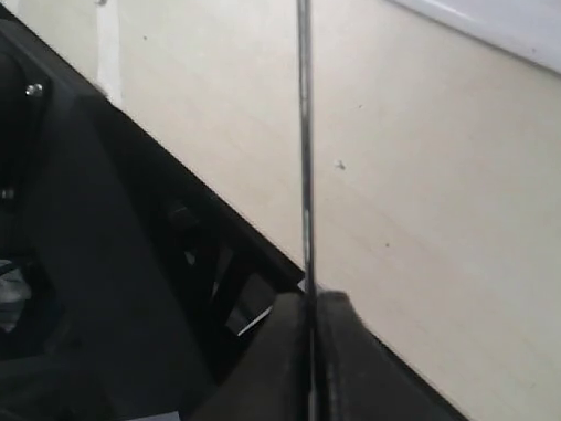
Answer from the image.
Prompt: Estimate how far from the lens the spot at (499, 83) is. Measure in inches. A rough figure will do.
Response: 7 inches

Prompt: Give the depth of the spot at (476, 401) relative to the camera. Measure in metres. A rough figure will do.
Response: 0.19 metres

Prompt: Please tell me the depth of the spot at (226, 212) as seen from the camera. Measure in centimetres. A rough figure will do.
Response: 27 centimetres

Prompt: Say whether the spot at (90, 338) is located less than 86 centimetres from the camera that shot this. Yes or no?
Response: yes

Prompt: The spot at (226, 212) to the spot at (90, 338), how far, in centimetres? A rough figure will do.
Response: 18 centimetres

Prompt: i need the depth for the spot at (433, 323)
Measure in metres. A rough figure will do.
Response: 0.20 metres

